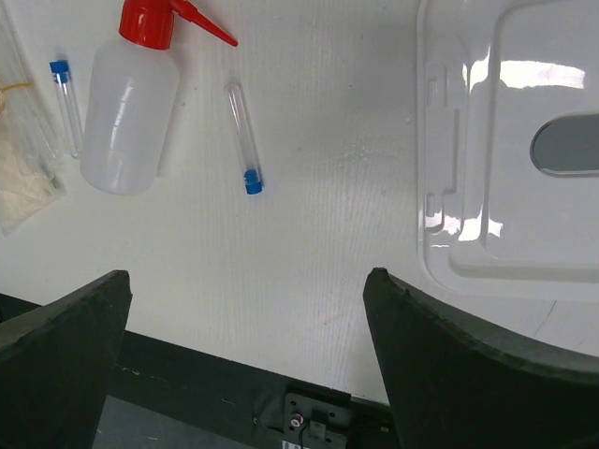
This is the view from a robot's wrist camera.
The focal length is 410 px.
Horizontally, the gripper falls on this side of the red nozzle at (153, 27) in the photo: right
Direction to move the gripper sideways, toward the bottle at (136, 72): left.
